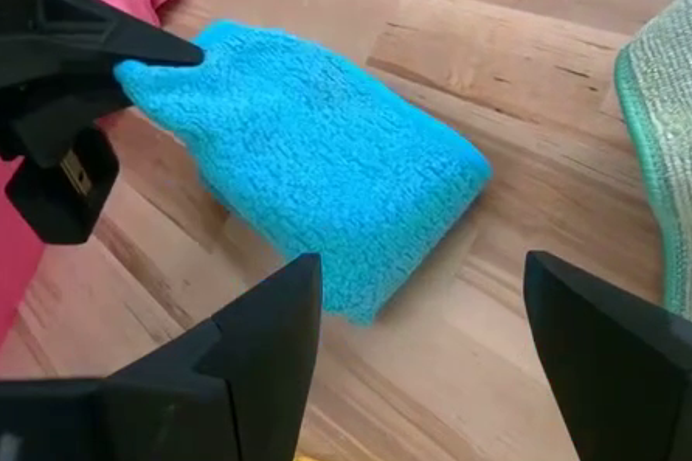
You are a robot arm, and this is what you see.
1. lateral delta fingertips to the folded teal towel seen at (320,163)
Left: 0.034 meters
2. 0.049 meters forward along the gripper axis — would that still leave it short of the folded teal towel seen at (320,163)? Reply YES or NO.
YES
